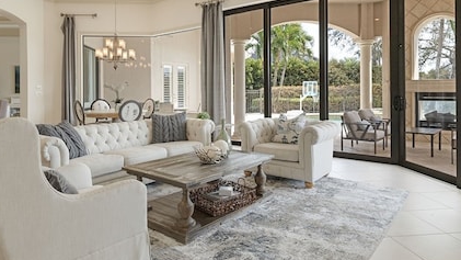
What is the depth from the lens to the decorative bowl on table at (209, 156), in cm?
317.8
